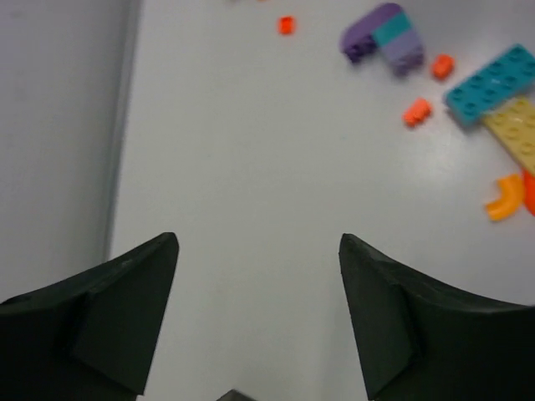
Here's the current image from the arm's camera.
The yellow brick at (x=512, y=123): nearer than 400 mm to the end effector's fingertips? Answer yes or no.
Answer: yes
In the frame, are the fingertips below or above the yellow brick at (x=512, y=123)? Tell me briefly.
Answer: The fingertips appear below the yellow brick at (x=512, y=123) in the frame.
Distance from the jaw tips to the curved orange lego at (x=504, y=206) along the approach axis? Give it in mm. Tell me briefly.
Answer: 88 mm.
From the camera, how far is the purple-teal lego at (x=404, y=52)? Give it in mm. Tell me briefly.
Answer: Depth: 288 mm.
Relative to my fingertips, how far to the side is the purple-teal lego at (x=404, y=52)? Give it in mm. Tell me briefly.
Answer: Roughly 126 mm to the right.
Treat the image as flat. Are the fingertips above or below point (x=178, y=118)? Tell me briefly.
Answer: The fingertips appear below point (x=178, y=118) in the image.
